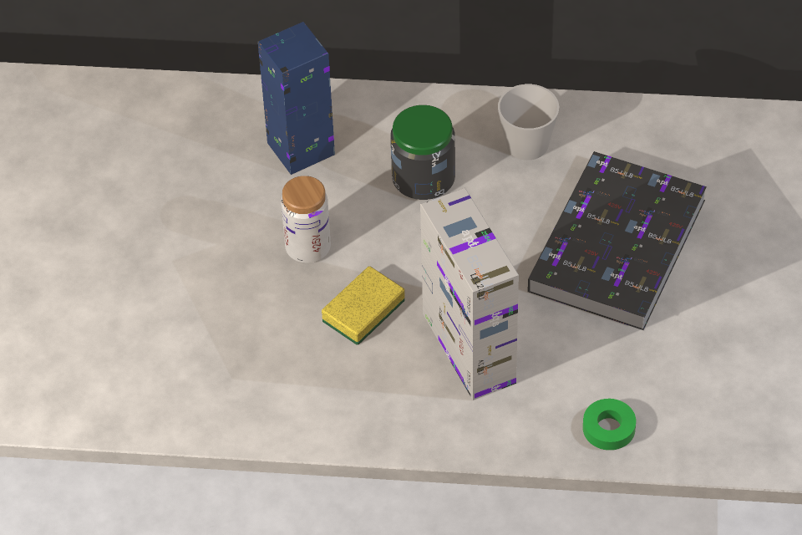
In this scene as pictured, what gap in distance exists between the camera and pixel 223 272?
353.9 cm

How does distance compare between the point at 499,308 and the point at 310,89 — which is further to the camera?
the point at 310,89

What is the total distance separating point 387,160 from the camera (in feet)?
11.998

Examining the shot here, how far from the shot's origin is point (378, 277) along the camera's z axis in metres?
3.493

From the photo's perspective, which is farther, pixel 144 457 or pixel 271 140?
pixel 271 140

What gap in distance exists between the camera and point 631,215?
3547mm

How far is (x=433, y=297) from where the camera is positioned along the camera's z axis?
133.80 inches

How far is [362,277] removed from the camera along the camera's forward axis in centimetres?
349.4

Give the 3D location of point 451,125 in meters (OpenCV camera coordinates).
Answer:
(0.070, -0.196, 3.548)

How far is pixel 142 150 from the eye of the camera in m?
3.677

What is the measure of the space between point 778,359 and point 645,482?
0.269 metres

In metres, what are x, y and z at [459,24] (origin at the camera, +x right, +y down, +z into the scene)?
(0.089, -0.370, 3.920)

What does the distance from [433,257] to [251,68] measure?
81.9 centimetres

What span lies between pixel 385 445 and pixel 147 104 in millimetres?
696

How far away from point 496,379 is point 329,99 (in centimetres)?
48.0

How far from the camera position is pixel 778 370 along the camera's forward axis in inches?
134.50
